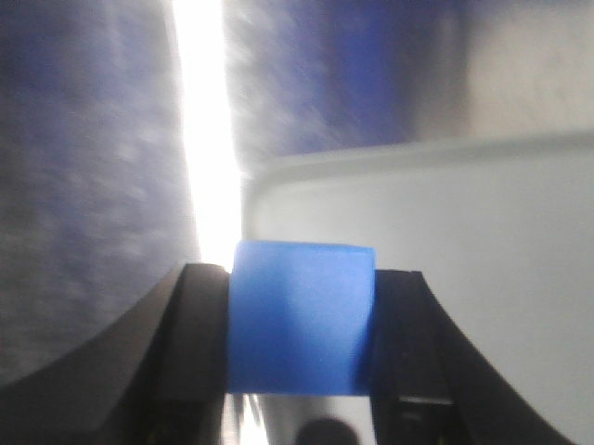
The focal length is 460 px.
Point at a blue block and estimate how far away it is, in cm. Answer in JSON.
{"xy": [302, 297], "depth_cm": 10.1}
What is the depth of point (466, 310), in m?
0.256
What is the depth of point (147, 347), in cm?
7.8
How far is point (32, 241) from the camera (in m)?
0.241
